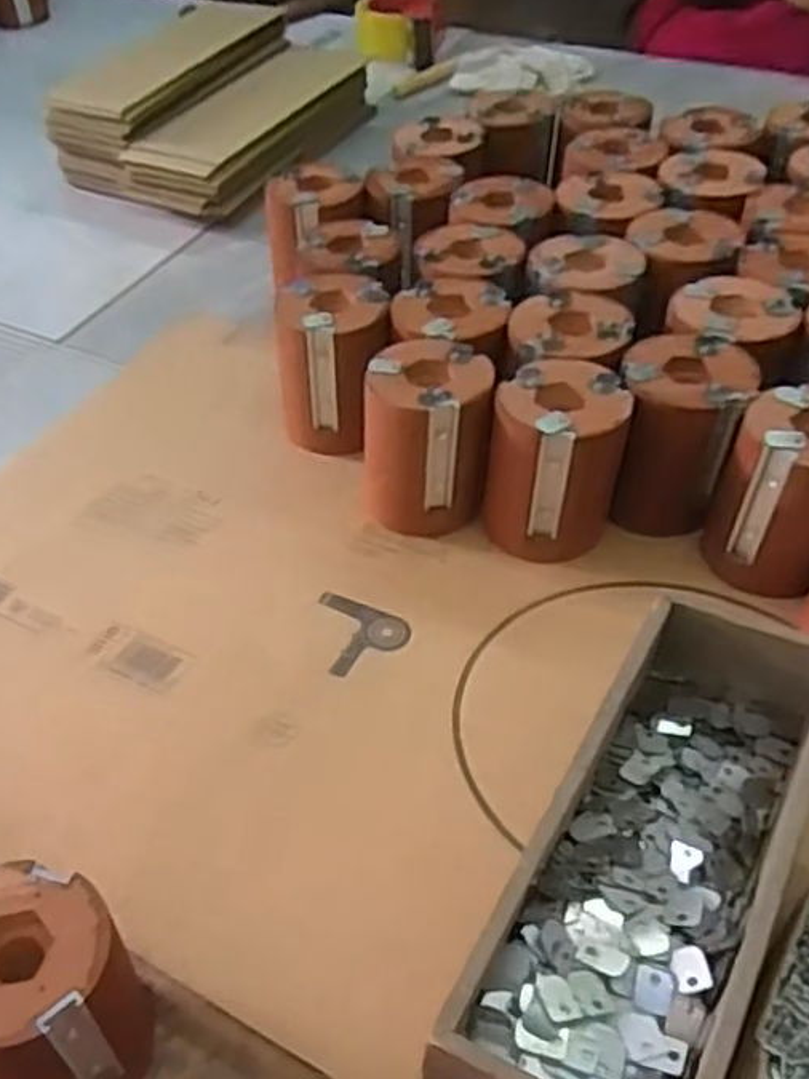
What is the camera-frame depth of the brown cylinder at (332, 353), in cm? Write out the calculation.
Opposite edges: (332, 273), (332, 456)
True span across the line of sight ≈ 13.3 cm
Span in the image = 456 - 273 = 183 px
Focal length ≈ 960 px
Depth = focal length · true span / span in the image = 960 · 13.3 / 183 = 69.8 cm
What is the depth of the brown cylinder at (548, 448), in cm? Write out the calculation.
Opposite edges: (573, 359), (529, 561)
True span across the line of sight ≈ 13.1 cm
Span in the image = √((573 - 529)² + (561 - 359)²) = 207 px
Depth = focal length · true span / span in the image = 960 · 13.1 / 207 = 60.8 cm
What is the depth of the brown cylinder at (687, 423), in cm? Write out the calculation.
Opposite edges: (685, 334), (685, 534)
True span across the line of sight ≈ 12.8 cm
Span in the image = 534 - 334 = 200 px
Depth = focal length · true span / span in the image = 960 · 12.8 / 200 = 61.4 cm
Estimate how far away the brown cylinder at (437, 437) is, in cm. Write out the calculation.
Opposite edges: (429, 338), (429, 537)
True span across the line of sight ≈ 13.1 cm
Span in the image = 537 - 338 = 199 px
Depth = focal length · true span / span in the image = 960 · 13.1 / 199 = 63.2 cm
